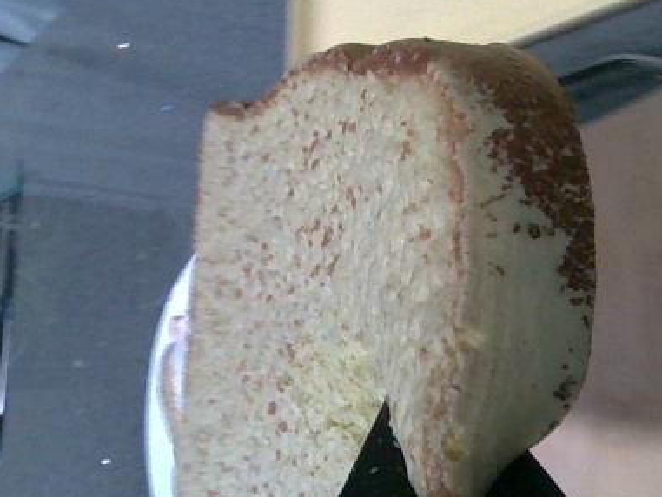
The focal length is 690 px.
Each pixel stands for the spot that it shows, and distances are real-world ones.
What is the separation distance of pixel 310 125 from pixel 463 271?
0.212 feet

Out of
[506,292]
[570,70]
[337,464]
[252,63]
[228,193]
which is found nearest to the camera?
[506,292]

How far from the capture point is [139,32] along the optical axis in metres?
0.59

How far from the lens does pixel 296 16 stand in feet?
1.18

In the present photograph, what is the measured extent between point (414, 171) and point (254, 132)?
3.08 inches

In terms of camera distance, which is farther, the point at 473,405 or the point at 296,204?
the point at 296,204

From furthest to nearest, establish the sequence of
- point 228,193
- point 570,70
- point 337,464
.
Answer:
point 570,70 > point 228,193 > point 337,464

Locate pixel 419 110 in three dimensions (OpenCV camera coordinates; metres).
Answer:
(0.011, -0.017, 0.085)

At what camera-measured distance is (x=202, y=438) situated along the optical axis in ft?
0.57

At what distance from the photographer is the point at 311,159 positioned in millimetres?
128

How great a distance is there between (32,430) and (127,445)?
265mm

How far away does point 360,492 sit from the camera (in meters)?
0.07

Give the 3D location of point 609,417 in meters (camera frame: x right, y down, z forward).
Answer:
(0.080, 0.049, 0.196)

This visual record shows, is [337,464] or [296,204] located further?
[296,204]

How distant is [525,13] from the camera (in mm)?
253

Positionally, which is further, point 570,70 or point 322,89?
point 570,70

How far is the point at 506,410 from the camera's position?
2.89 inches

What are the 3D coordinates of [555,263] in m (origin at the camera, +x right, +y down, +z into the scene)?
(0.024, 0.002, 0.073)

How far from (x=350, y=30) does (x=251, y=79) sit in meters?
0.10

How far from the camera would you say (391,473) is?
0.08 metres

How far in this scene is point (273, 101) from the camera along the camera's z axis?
0.479ft

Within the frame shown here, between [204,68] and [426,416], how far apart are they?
17.62 inches

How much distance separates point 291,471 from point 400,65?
77mm
